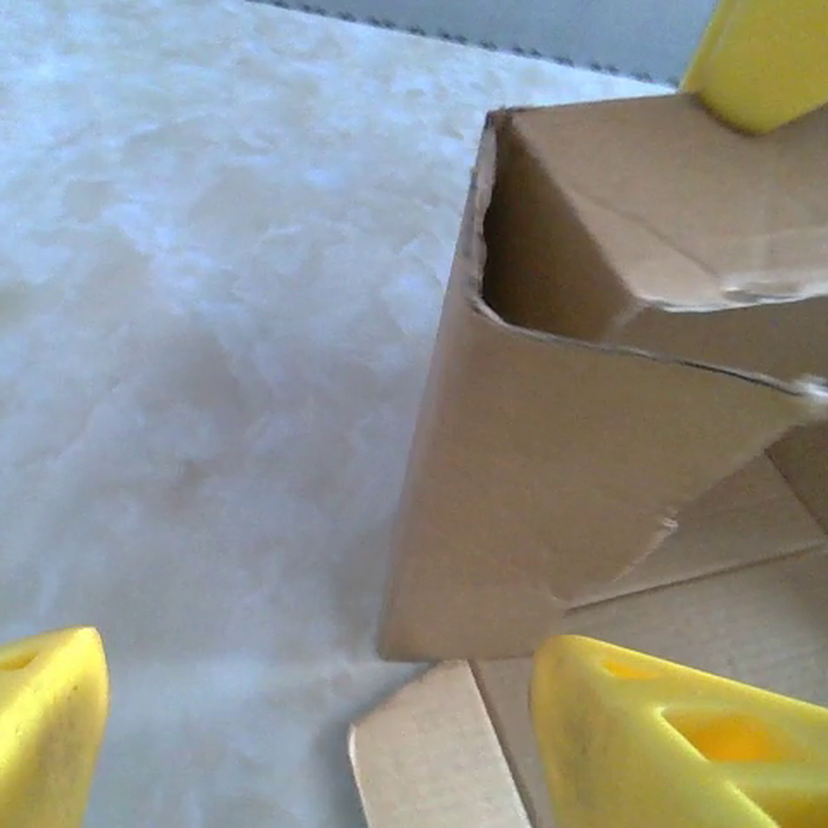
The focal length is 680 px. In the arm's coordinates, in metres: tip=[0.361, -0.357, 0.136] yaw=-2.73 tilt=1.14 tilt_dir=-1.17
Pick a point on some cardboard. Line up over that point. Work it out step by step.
Cardboard: pixel (664, 268)
Going straight down, the gripper lands at: (301, 817)
Gap right in the image ≈ 0.053 m
Gap up in the image ≈ 0.053 m
Image right, in the arm's axes = (cos(yaw), sin(yaw)) = (cos(-2.73), sin(-2.73)) = (-0.916, -0.400)
Image up, in the arm's axes = (-sin(yaw), cos(yaw)) = (0.400, -0.916)
Move = gap right * image right + gap up * image up = 0.053 * (-0.916, -0.400) + 0.053 * (0.400, -0.916) = (-0.027, -0.070) m
Target = tip + move = (0.361, -0.357) + (-0.027, -0.070) = (0.334, -0.427) m
Length of the move = sqrt((-0.027)^2 + (-0.070)^2) = 0.075 m
Already lined up (within 0.02 m)? 0.075 >= 0.02, so no
